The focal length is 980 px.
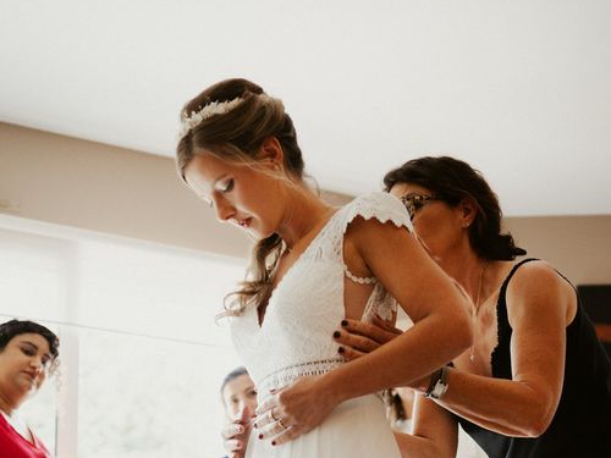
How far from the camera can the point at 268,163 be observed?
155 cm

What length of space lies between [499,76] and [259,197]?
7.83 ft

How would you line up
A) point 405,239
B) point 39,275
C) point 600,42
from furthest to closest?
point 39,275, point 600,42, point 405,239

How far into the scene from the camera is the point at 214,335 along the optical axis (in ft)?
15.0

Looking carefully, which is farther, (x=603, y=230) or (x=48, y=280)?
(x=603, y=230)

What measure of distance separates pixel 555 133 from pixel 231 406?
1.79m

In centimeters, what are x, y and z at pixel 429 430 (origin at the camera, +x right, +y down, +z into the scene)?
(25, 40, 195)

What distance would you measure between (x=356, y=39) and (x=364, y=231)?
2.07m

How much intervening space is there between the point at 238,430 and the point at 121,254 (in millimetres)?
2879

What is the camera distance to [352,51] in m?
3.52

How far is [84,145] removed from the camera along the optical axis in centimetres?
430

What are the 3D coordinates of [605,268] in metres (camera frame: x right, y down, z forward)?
(1.59, 0.21, 5.19)

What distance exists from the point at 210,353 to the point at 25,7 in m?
1.96

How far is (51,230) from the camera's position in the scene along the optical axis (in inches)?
162

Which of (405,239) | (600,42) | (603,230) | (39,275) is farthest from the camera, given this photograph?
(603,230)

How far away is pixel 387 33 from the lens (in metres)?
3.38

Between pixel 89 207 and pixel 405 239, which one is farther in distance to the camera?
pixel 89 207

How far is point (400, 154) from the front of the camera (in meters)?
4.52

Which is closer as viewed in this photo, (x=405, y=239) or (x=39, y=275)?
(x=405, y=239)

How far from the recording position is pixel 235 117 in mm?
1539

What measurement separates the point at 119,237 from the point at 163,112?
2.01 ft

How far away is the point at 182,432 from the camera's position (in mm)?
4485

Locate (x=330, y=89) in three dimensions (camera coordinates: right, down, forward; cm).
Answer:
(10, -54, 383)
